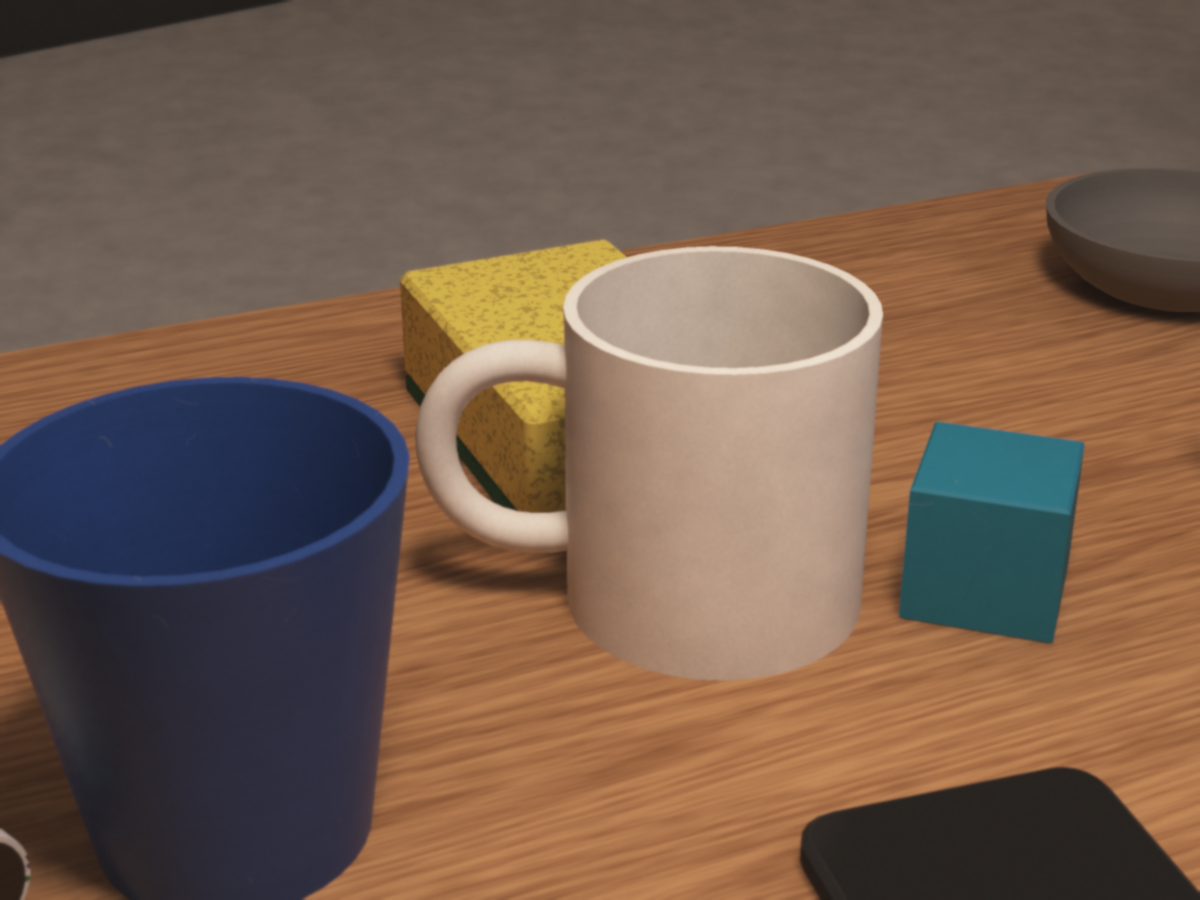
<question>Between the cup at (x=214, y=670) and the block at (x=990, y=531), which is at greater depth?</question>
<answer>the block</answer>
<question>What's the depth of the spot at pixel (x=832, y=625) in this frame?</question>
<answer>roughly 447 millimetres</answer>
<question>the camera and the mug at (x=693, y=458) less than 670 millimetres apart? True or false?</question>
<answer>true</answer>
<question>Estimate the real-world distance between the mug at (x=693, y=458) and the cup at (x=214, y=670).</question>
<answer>roughly 128 millimetres</answer>
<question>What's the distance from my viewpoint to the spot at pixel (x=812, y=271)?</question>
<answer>roughly 457 millimetres</answer>
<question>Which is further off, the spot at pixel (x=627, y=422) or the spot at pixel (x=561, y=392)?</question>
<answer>the spot at pixel (x=561, y=392)</answer>
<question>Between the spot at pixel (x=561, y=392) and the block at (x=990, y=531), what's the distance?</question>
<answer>roughly 118 millimetres</answer>
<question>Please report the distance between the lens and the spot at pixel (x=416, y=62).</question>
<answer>roughly 3047 millimetres</answer>
